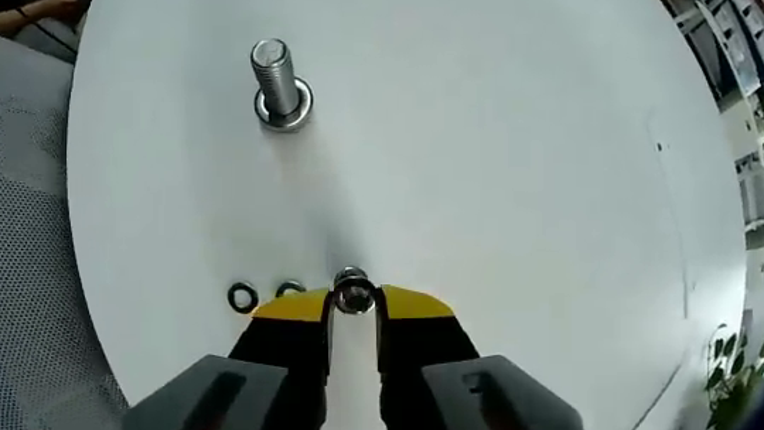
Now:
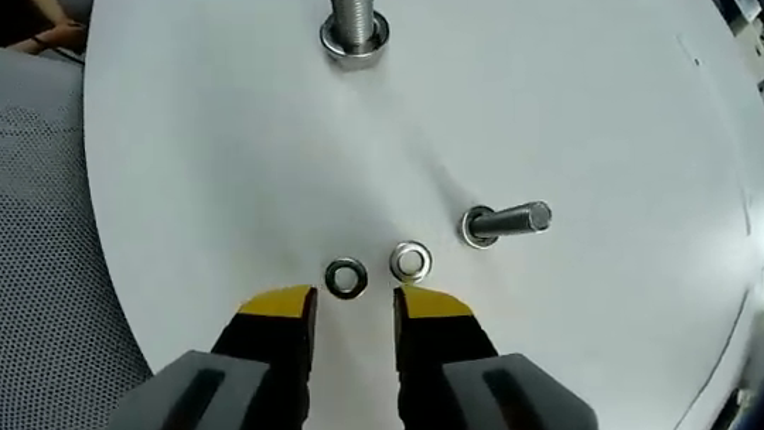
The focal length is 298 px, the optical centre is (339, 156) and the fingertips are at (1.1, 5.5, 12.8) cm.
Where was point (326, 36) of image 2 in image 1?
[259, 101]
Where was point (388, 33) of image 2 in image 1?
[314, 107]
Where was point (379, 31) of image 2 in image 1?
[303, 104]
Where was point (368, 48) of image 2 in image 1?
[291, 119]
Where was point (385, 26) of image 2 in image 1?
[310, 99]
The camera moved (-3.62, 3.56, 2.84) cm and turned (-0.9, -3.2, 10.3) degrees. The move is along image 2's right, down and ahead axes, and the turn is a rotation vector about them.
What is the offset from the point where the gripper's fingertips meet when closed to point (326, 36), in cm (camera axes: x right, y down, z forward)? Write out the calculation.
In image 1: (259, 101)
Lens distortion: too large to triangulate
Estimated depth ≈ 15.3 cm
Right of the camera ≈ -0.7 cm
Down from the camera ≈ -6.6 cm
From the fingertips = (right, down, depth) - fingertips = (-0.7, -6.6, 15.3) - (1.1, 5.5, 12.8) = (-1.8, -12.1, 2.5) cm
If I closed now, would that point be between the fingertips? no
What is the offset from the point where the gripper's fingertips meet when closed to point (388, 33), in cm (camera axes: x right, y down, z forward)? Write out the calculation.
In image 1: (314, 107)
Lens distortion: too large to triangulate
Estimated depth ≈ 14.8 cm
Right of the camera ≈ 2.6 cm
Down from the camera ≈ -6.6 cm
From the fingertips = (right, down, depth) - fingertips = (2.6, -6.6, 14.8) - (1.1, 5.5, 12.8) = (1.5, -12.1, 2.0) cm
If I closed now, would that point be between the fingertips? no
